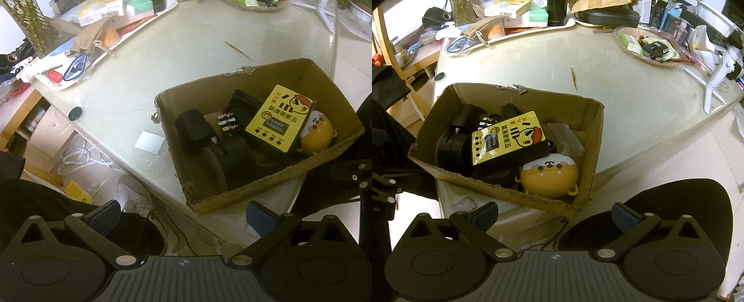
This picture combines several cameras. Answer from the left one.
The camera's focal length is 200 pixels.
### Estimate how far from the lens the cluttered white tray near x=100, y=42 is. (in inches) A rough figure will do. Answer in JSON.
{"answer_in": 13}

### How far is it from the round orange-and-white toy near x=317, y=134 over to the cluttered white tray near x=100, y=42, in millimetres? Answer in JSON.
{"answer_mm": 402}

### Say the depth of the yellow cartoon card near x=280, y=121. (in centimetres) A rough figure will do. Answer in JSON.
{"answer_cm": 20}

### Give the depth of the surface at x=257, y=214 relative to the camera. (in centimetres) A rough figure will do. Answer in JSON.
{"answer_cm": 11}

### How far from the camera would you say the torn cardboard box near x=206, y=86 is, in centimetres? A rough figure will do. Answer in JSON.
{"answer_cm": 23}

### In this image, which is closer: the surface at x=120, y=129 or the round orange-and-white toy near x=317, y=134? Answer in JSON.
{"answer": "round orange-and-white toy near x=317, y=134"}

